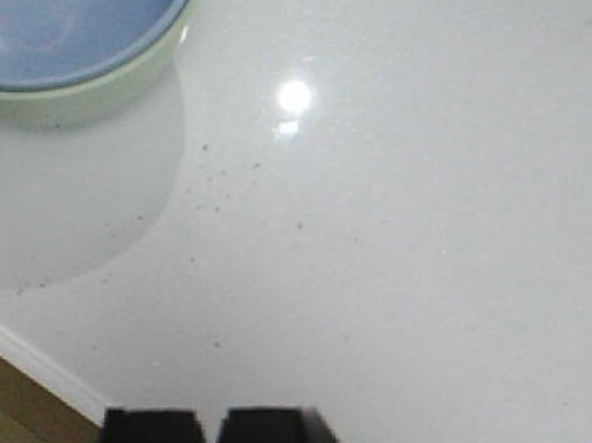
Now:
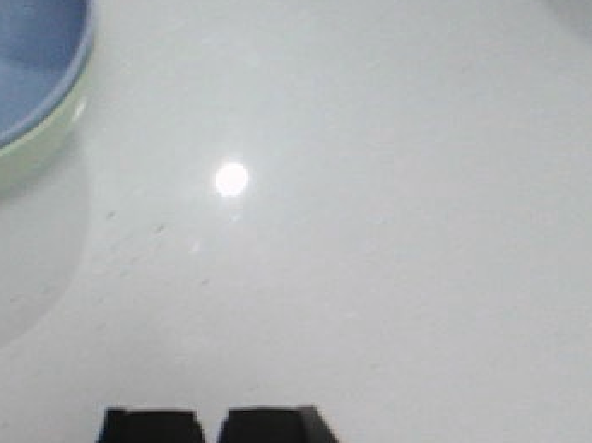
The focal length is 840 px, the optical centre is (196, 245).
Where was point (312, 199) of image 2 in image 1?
[409, 147]
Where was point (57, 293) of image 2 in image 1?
[145, 224]
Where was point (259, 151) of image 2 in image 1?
[358, 92]
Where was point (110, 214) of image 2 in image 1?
[202, 147]
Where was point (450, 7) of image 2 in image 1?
out of view
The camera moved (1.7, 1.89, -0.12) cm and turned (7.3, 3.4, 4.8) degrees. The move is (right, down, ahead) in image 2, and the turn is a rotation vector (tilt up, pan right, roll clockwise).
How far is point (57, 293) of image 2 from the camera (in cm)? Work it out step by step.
Match in image 1: (145, 224)
Lens distortion: small
With the camera's turn undone = (145, 224) rotated by (-7.3, -3.4, -4.8) degrees = (97, 338)
Shift in y = 338 − 293 = 45 px
Pixels from centre = 338 − 245 = 93 px
Depth = (focal length × move down − pixels from centre × move ahead) ÷ shift = (840 × 1.89 − 93 × (-0.12)) ÷ 45 = (1587.6 − (-11.16)) ÷ 45 = 1598.76 ÷ 45 = 35.5 cm
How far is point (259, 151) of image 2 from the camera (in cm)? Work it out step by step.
Match in image 1: (358, 92)
Lens distortion: small
With the camera's turn undone = (358, 92) rotated by (-7.3, -3.4, -4.8) degrees = (296, 191)
Shift in y = 191 − 151 = 40 px
Pixels from centre = 191 − 245 = -54 px
Depth = (focal length × move down − pixels from centre × move ahead) ÷ shift = (840 × 1.89 − (-54) × (-0.12)) ÷ 40 = (1587.6 − 6.48) ÷ 40 = 1581.12 ÷ 40 = 39.5 cm
